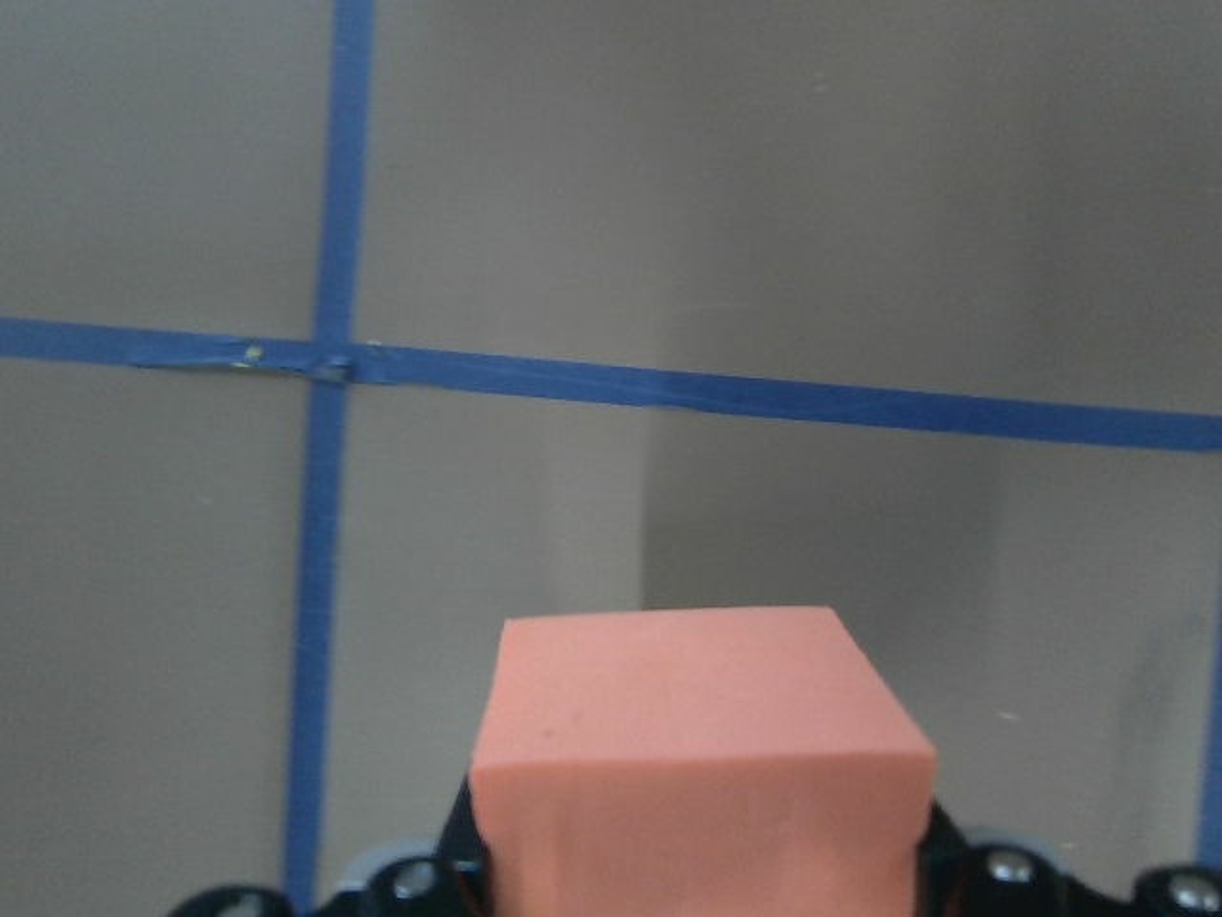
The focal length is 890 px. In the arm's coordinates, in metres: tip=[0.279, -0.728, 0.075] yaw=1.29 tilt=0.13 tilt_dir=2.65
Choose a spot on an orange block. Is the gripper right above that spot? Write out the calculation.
Orange block: at (715, 763)
Going straight down, the gripper lands at: (681, 780)
Offset right in the picture ≈ 0.000 m
Offset up in the picture ≈ 0.017 m
Picture right, in the arm's axes = (cos(yaw), sin(yaw)) = (cos(1.29), sin(1.29)) = (0.277, 0.961)
Picture up, in the arm's axes = (-sin(yaw), cos(yaw)) = (-0.961, 0.277)
Move = offset right × picture right + offset up × picture up = 0.000 × (0.277, 0.961) + 0.017 × (-0.961, 0.277) = (-0.016, 0.005) m
Target = tip + move = (0.279, -0.728) + (-0.016, 0.005) = (0.263, -0.723) m
Length of the move = √((-0.016)² + 0.005²) = 0.017 m
Lined up (within 0.02 m)? 0.017 < 0.02, so yes
